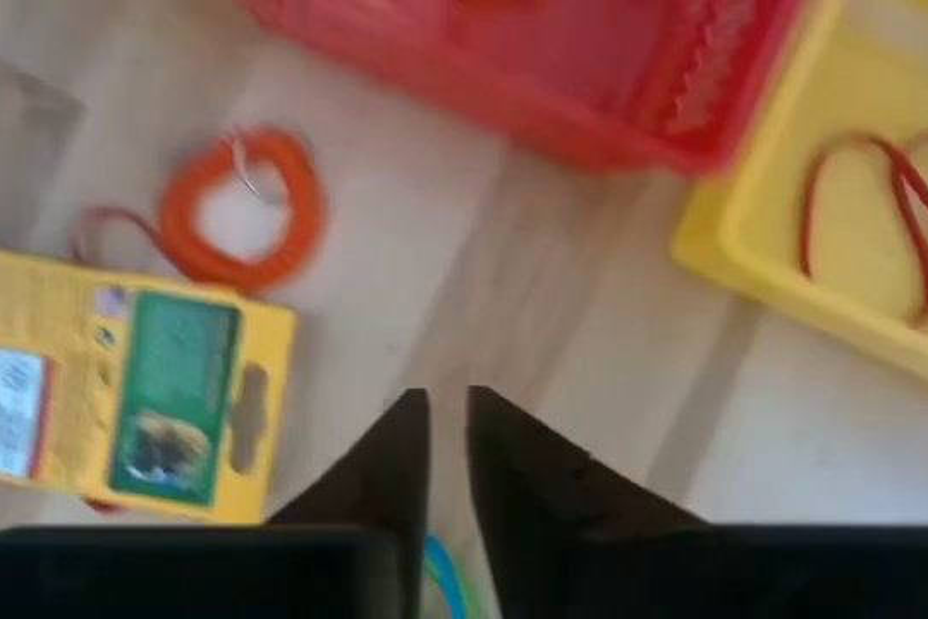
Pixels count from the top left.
Which horizontal direction in the frame leads the yellow card packet to the orange coil? Right.
In the picture, does the path from the orange coil to the yellow card packet go down or up? Down.
Will the fingertips stop short of the orange coil if the gripper is pushed forward 4.3 cm? Answer yes or no. Yes.
